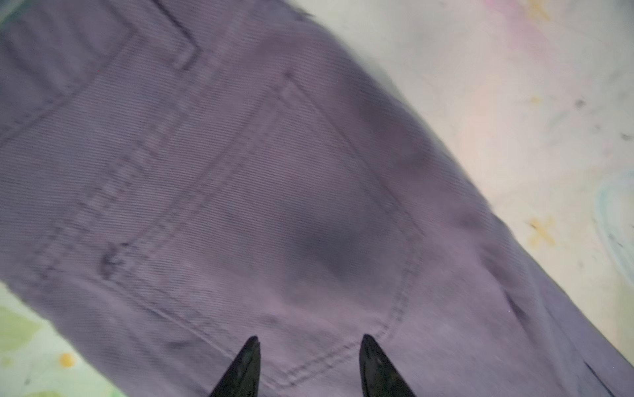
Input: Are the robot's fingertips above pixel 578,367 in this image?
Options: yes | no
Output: yes
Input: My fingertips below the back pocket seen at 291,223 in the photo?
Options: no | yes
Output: yes
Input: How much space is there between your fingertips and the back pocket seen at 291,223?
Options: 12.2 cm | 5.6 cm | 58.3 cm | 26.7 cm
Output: 5.6 cm
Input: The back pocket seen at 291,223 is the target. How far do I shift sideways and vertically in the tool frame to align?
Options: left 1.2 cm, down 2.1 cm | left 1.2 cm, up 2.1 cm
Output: left 1.2 cm, up 2.1 cm
